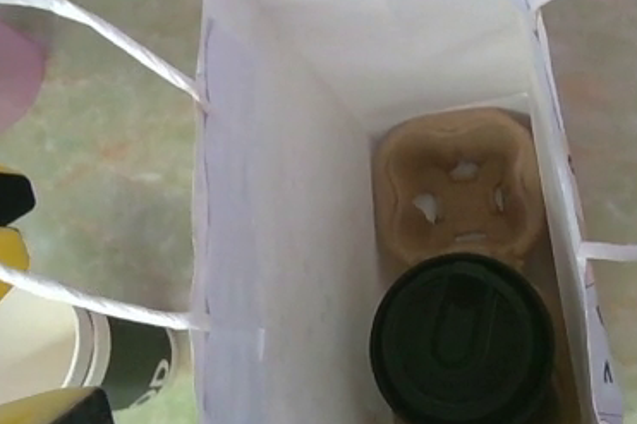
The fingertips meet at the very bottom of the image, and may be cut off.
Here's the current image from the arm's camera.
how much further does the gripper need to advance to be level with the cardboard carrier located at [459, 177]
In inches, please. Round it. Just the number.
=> 14
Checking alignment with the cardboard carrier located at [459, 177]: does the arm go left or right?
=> right
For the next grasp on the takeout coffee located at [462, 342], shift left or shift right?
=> right
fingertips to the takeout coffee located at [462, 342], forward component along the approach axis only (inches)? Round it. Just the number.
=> 7
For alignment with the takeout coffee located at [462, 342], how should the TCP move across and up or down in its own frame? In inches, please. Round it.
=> 1 to the right, 6 down
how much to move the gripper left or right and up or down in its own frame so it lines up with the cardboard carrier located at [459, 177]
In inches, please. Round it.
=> 2 to the right, 5 down
